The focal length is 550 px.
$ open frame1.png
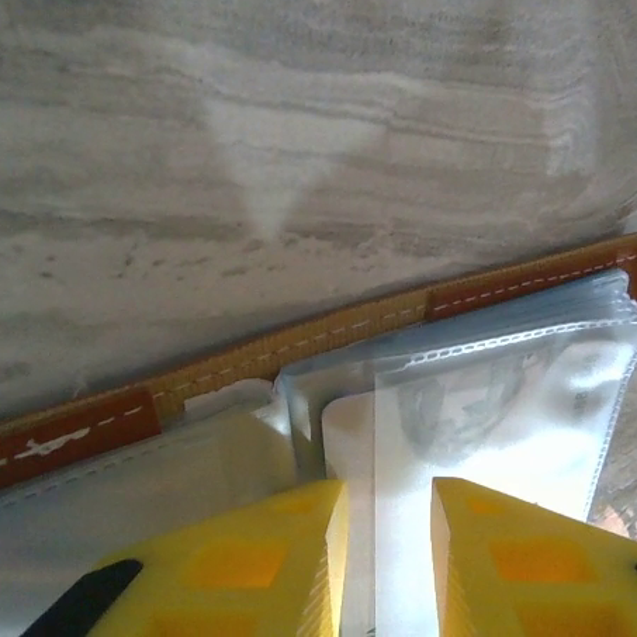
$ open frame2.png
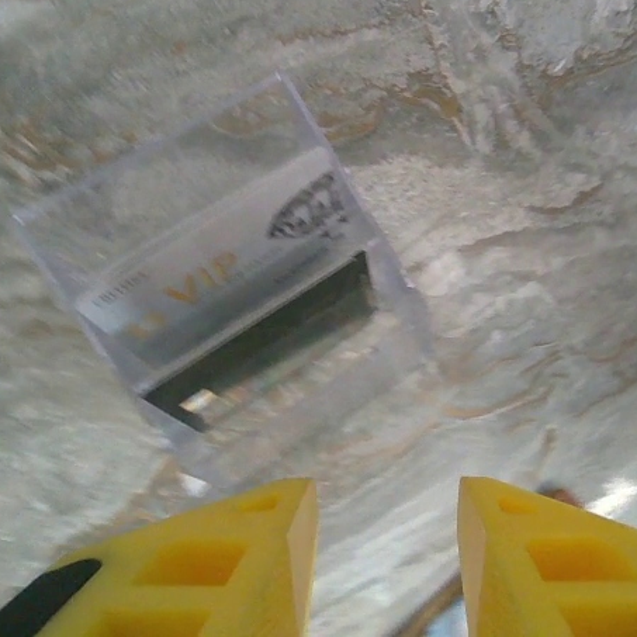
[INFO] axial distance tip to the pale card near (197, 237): 0.10m
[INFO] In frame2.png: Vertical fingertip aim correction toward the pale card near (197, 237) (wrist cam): Up
